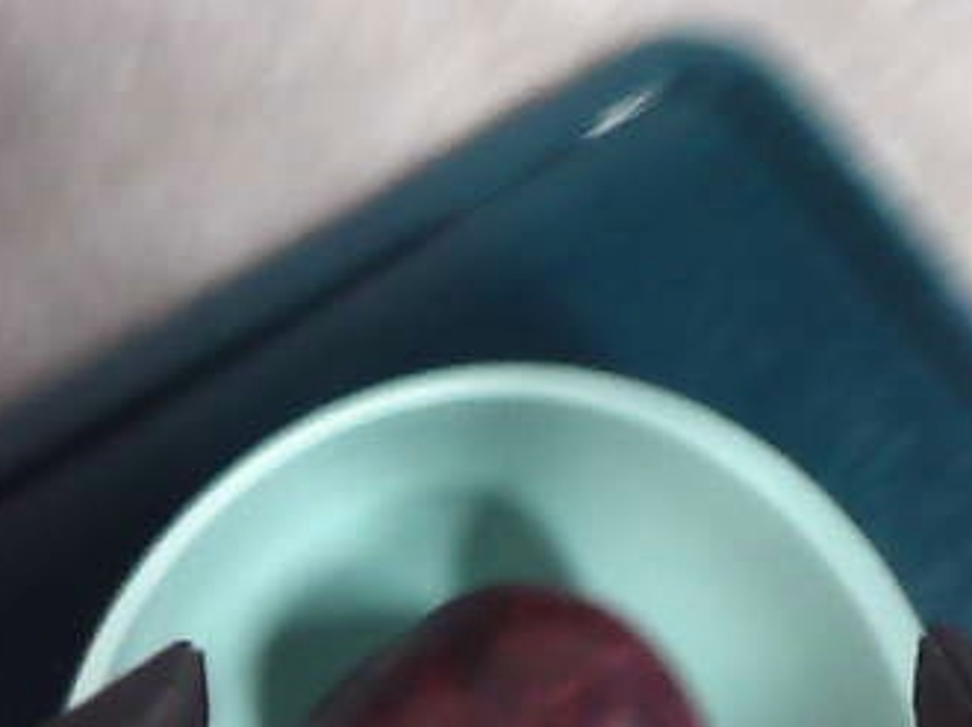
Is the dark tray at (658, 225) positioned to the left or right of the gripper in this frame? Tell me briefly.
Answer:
Right.
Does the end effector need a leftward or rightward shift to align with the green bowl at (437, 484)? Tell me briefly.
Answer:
Left, I think.
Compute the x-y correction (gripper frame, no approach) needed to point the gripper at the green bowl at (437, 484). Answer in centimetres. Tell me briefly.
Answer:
Shift 2 centimeters to the left and 3 centimeters down.
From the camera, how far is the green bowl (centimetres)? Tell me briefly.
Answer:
Close to 22 centimeters.
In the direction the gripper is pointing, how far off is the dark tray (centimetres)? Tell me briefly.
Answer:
That'd be 16 centimeters.
